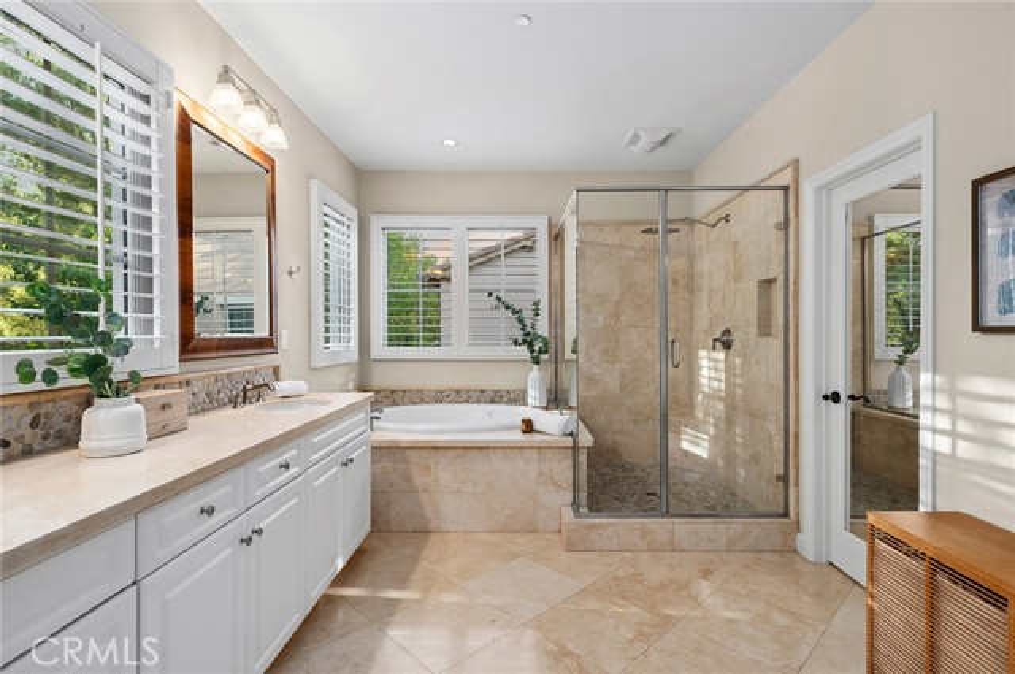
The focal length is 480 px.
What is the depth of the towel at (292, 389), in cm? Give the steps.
Edge pixels: (273, 390), (308, 388)
Physical size: about 20.2 cm
Size in pixels = sqrt((308 - 273)^2 + (390 - 388)^2) = 35 px
Depth = focal length * physical size / size in pixels = 480 * 20.2 / 35 = 277.0 cm
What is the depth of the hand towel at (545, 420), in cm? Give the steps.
Edge pixels: (520, 420), (576, 425)
Physical size: about 37.9 cm
Size in pixels = sqrt((576 - 520)^2 + (425 - 420)^2) = 56 px
Depth = focal length * physical size / size in pixels = 480 * 37.9 / 56 = 324.9 cm
